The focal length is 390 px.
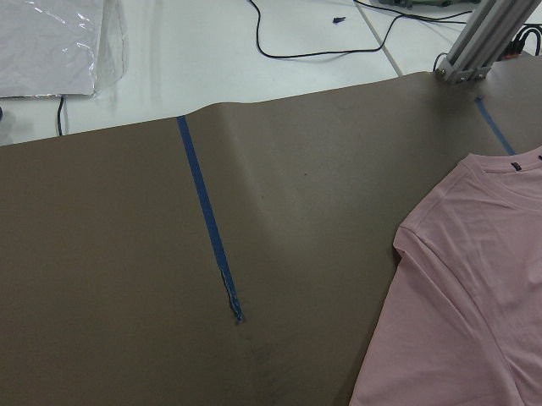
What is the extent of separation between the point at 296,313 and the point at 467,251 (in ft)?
0.668

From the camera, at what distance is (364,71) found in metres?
0.703

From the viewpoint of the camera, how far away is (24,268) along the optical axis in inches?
14.55

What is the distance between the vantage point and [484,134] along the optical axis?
20.36 inches

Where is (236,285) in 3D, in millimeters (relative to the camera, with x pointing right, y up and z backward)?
(-34, -78, -385)

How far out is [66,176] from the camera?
1.374 ft

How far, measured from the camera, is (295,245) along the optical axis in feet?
1.352

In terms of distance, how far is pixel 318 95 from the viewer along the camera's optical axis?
1.691ft

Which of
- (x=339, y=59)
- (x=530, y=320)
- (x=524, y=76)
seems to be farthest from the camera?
(x=339, y=59)

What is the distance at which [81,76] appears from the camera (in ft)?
2.016

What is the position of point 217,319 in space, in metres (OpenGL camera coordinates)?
(-0.051, -0.107, -0.368)

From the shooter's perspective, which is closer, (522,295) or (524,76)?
(522,295)

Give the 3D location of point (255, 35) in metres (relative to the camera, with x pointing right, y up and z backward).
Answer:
(-0.029, 0.308, -0.713)

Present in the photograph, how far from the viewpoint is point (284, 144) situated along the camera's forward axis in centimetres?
47.2

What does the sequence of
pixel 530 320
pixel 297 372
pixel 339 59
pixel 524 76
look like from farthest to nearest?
pixel 339 59 → pixel 524 76 → pixel 530 320 → pixel 297 372

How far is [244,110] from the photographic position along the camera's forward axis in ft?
1.600

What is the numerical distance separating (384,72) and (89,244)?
0.573 meters

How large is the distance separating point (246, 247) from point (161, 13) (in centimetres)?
52.4

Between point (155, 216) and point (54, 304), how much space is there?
0.400 feet

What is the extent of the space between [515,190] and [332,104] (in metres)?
0.248

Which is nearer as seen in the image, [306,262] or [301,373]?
[301,373]

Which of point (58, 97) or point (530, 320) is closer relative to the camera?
point (530, 320)

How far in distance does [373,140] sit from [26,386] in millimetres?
436
